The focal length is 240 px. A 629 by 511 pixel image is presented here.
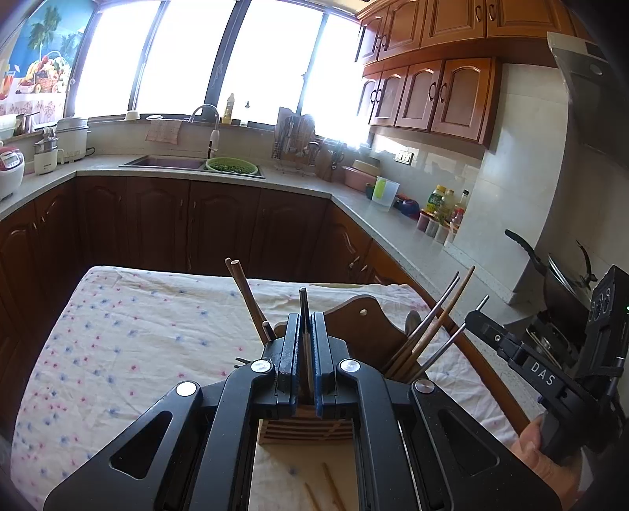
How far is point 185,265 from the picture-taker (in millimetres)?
1222

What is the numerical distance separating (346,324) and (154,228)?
120.1 cm

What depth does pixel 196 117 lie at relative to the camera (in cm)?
132.8

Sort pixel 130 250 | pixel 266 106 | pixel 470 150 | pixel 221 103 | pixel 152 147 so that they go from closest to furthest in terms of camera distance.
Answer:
pixel 470 150, pixel 130 250, pixel 152 147, pixel 221 103, pixel 266 106

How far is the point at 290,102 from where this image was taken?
5.110 ft

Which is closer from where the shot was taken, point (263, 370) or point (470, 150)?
point (263, 370)

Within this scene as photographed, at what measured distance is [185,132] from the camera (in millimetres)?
1315

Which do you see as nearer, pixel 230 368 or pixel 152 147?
pixel 230 368

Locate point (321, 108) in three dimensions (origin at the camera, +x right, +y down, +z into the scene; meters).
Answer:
(0.148, -1.165, 1.627)

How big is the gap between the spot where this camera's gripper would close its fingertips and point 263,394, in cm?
6.4

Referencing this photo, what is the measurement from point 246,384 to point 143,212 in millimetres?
1263

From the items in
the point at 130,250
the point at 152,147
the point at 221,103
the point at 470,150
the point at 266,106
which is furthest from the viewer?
the point at 266,106

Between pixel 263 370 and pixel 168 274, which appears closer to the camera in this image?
pixel 263 370

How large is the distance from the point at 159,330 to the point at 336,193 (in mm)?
1127

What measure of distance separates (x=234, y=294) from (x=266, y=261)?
2.982 feet

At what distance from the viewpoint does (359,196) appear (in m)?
1.364

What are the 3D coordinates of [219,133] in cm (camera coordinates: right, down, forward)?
(-54.6, -82.0, 138.0)

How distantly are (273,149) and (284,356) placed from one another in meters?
1.497

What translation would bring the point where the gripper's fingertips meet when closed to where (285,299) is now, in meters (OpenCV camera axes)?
(-0.031, 0.043, 0.325)

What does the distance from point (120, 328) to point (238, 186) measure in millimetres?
935

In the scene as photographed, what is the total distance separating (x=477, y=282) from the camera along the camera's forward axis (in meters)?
0.653

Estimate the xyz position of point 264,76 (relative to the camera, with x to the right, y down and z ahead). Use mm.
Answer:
(-283, -1348, 1411)

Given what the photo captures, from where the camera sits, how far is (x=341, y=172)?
1.587 m

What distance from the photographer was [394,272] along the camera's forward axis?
0.722 m

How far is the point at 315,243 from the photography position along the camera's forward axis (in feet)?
4.432

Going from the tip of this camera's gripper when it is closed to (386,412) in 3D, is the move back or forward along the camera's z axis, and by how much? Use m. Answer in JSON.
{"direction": "back", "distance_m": 0.076}

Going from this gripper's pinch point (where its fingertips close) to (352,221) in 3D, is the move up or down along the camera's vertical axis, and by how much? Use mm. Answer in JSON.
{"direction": "up", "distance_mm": 192}
